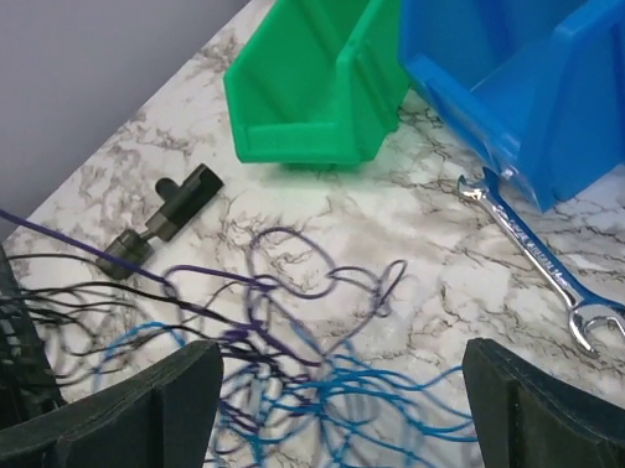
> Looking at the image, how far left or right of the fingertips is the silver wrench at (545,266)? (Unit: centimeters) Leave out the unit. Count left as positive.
-10.6
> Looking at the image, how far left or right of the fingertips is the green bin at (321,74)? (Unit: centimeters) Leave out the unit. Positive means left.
2.9
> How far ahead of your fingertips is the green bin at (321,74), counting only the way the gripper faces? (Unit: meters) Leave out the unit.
0.364
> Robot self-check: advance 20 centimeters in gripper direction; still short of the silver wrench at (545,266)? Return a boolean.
False
